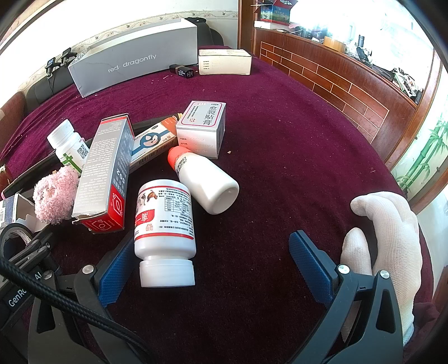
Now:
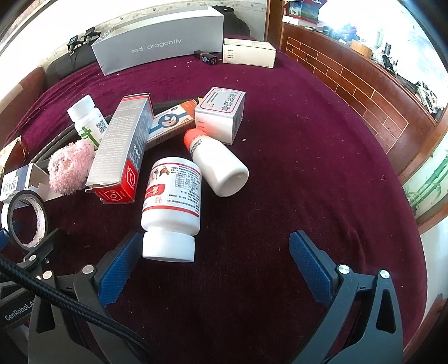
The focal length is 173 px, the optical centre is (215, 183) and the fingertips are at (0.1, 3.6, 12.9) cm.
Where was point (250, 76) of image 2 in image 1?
[228, 86]
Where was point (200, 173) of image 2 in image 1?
[189, 193]
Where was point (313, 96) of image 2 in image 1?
[293, 99]
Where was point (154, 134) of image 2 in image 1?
[137, 156]
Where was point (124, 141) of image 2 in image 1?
[106, 167]
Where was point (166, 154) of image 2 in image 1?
[152, 176]
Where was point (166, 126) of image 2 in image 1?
[148, 146]
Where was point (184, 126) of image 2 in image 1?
[167, 145]
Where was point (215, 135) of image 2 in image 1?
[199, 150]
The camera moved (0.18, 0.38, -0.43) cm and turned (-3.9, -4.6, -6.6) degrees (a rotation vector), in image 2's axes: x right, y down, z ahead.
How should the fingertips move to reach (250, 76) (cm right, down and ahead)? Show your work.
Match in image 1: (228, 86)
Lens distortion: too large to triangulate
Depth ≈ 23.8 cm
Right of the camera ≈ 5.7 cm
Down from the camera ≈ -17.4 cm
Offset = (right, down, depth) - fingertips = (5.7, -17.4, 23.8) - (0.1, 3.6, 12.9) = (5.6, -21.0, 10.9) cm
Would closing now pinch that exact spot? no
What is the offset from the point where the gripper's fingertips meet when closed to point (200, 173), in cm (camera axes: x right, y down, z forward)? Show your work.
Match in image 1: (189, 193)
Lens distortion: small
Corrected for the turn = (189, 193) rotated by (3.9, 4.6, 6.6) degrees = (203, 179)
Disparity in y = 179 - 173 = 6 px, too small to triangulate
Depth ≈ 11.3 cm
Right of the camera = (x - centre x) · depth / focal length = (200 - 215) · 11.3 / 173 = -1.0 cm
Down from the camera = (y - centre y) · depth / focal length = (173 - 183) · 11.3 / 173 = -0.7 cm
Offset = (right, down, depth) - fingertips = (-1.0, -0.7, 11.3) - (0.1, 3.6, 12.9) = (-1.1, -4.3, -1.6) cm
Would closing now pinch that exact spot? no
